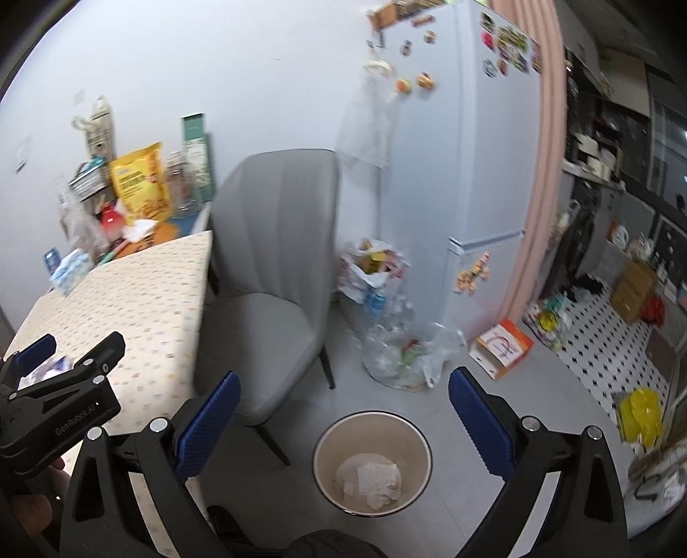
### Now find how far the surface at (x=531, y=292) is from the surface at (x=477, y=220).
roughly 0.657 m

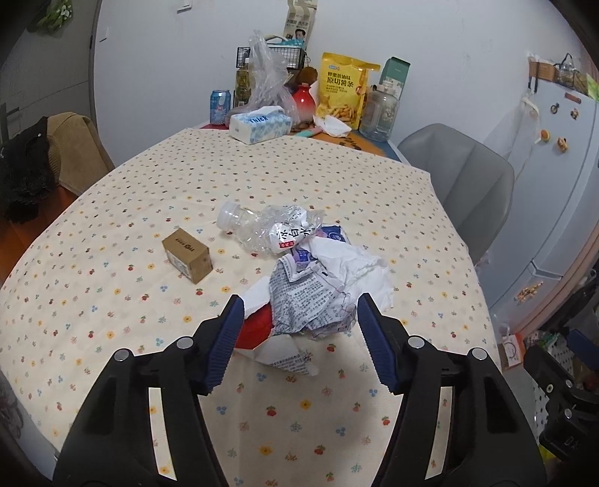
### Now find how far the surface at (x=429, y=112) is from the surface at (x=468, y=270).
roughly 0.897 m

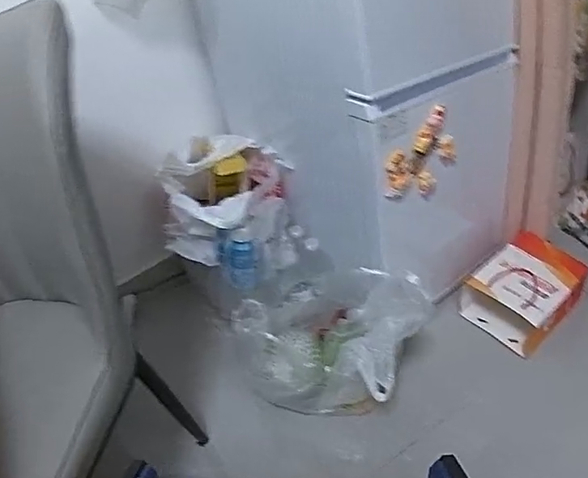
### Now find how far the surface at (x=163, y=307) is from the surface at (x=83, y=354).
roughly 0.709 m

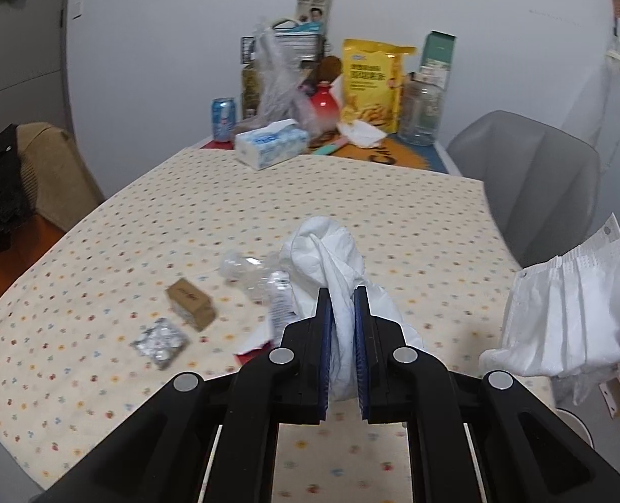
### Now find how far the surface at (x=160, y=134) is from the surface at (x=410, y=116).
roughly 1.089 m

